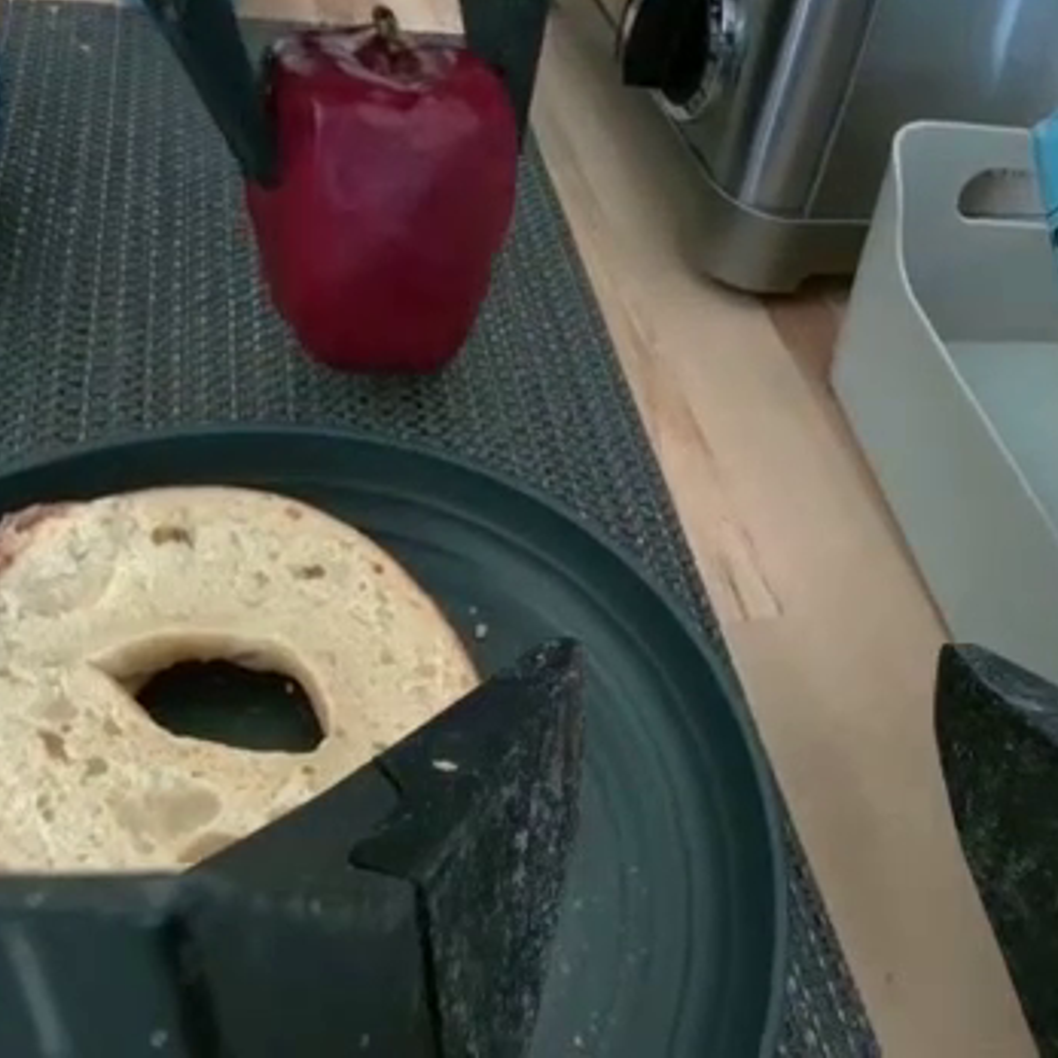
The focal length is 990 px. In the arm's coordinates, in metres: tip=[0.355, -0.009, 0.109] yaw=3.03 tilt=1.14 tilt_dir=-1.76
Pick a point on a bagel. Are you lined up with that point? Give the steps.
Bagel: pixel (129, 583)
Spot straight below the gripper: (633, 988)
Error right in the picture ≈ -0.105 m
Error up in the picture ≈ 0.061 m
Picture right, in the arm's axes = (cos(yaw), sin(yaw)) = (cos(3.03), sin(3.03)) = (-0.994, 0.111)
Picture up, in the arm's axes = (-sin(yaw), cos(yaw)) = (-0.111, -0.994)
Move = error right × picture right + error up × picture up = -0.105 × (-0.994, 0.111) + 0.061 × (-0.111, -0.994) = (0.098, -0.072) m
Goal = tip + move = (0.355, -0.009) + (0.098, -0.072) = (0.453, -0.081) m
Length of the move = √(0.098² + (-0.072)²) = 0.122 m
Lined up (within 0.02 m)? 0.122 ≥ 0.02, so no
